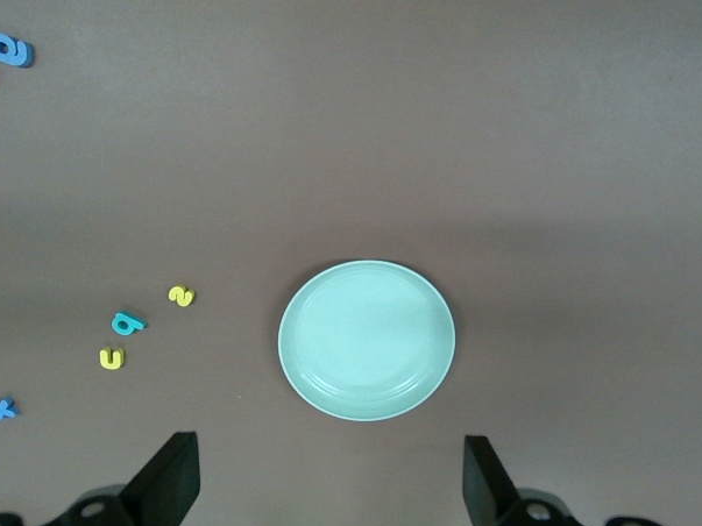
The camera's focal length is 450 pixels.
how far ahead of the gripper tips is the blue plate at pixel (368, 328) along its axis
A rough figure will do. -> 35 cm
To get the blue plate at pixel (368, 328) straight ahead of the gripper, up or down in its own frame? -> Down
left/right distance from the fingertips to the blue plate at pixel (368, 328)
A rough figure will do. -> Right 2 cm
